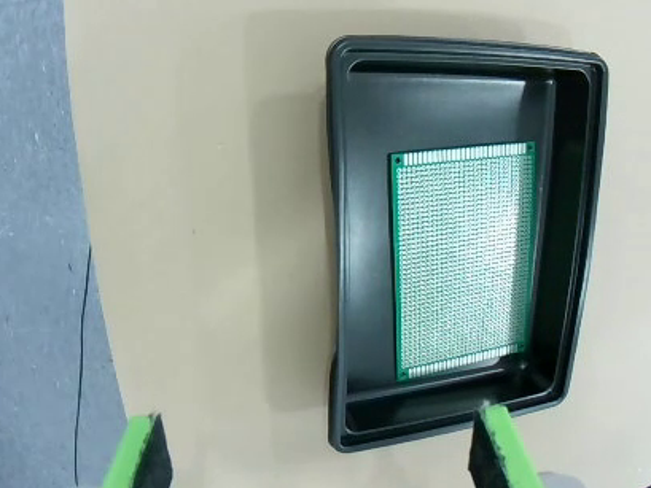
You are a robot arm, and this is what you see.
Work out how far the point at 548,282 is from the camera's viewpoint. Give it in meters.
0.293m
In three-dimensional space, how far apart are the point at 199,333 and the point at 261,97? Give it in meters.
0.110m
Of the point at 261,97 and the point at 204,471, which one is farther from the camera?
the point at 204,471
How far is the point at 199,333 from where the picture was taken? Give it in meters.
0.259m
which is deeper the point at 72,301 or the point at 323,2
the point at 72,301
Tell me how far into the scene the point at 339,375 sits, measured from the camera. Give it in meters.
0.251m
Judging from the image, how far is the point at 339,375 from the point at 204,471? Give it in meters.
0.097m
